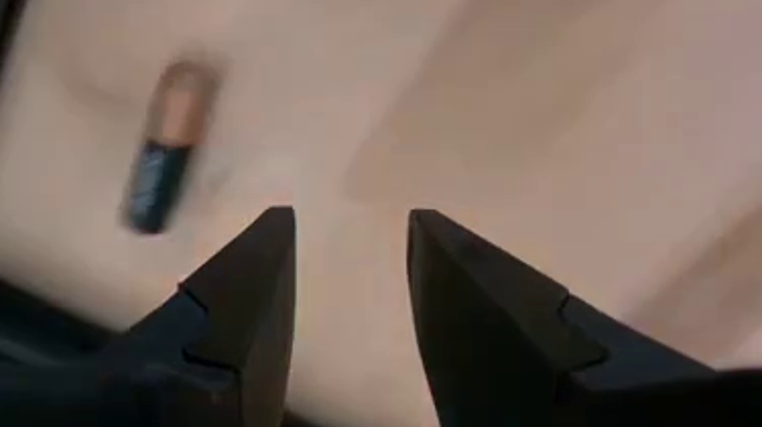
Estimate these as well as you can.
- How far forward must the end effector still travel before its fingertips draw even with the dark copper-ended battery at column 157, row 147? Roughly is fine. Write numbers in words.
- Seven centimetres
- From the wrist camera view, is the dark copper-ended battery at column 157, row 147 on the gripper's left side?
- Yep
